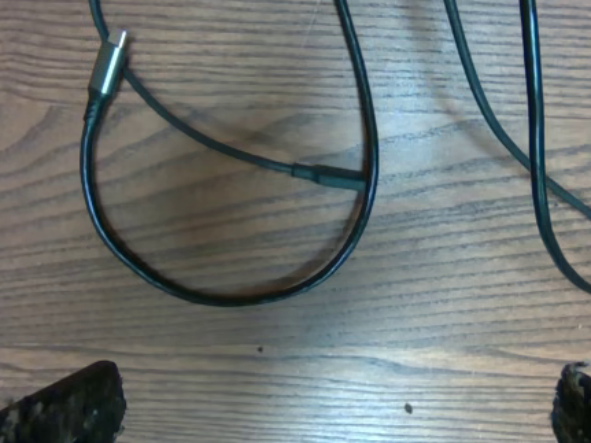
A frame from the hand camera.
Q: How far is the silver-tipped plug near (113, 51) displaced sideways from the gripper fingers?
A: 98 mm to the left
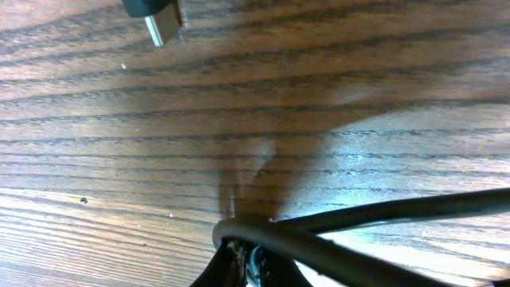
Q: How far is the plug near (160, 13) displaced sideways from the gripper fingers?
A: 18 mm to the left
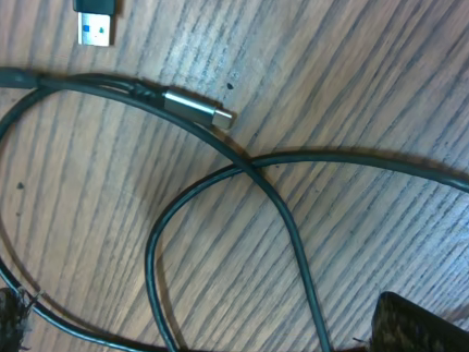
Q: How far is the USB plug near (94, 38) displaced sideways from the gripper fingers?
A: 46 mm to the left
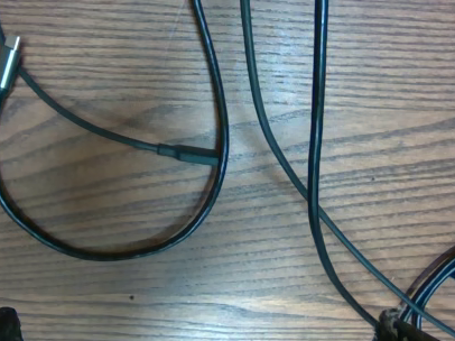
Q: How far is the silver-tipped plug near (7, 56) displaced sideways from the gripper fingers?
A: 102 mm to the left
